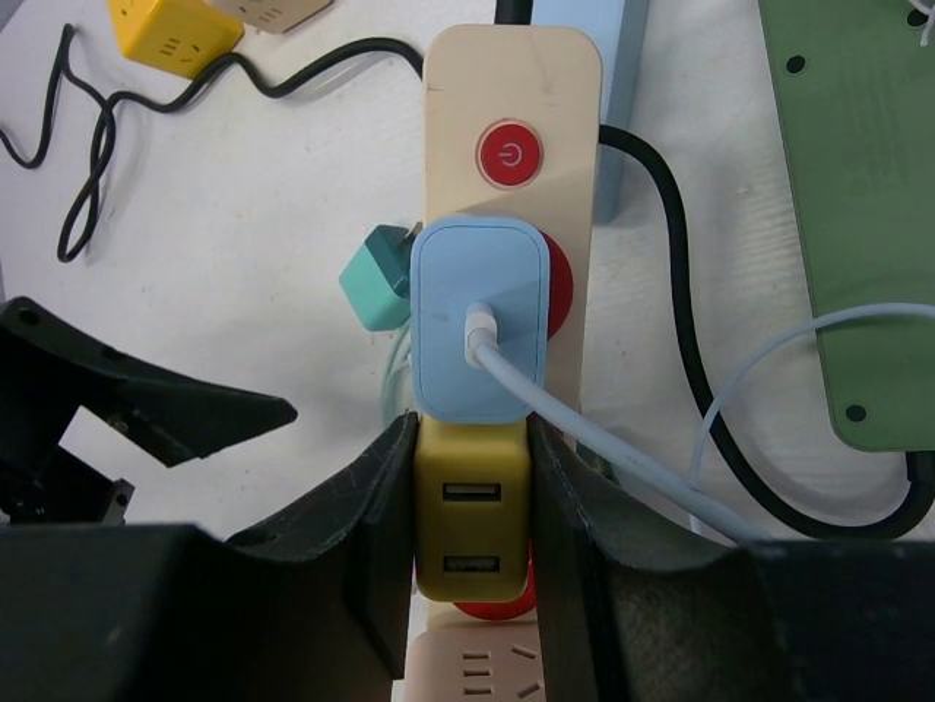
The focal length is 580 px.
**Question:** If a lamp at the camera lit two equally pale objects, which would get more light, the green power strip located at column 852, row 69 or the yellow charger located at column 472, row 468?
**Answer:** the yellow charger

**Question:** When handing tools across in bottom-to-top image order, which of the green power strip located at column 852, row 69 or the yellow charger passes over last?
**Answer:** the green power strip

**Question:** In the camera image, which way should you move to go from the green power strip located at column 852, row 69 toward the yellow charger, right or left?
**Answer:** left

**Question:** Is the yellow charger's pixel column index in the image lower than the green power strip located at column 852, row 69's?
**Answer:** yes

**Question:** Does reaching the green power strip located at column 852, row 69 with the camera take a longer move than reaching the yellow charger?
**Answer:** yes

